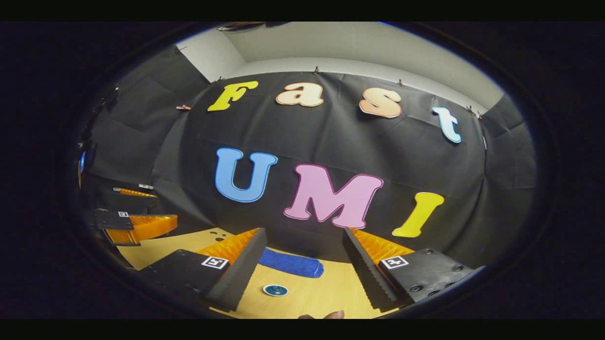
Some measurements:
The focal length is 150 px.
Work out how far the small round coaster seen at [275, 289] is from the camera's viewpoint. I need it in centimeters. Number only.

37.1

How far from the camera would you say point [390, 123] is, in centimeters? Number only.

52.2

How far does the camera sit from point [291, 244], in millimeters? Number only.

628

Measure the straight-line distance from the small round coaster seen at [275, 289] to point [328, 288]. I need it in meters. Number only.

0.239

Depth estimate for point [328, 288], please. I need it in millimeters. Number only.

423

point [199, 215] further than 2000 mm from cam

No

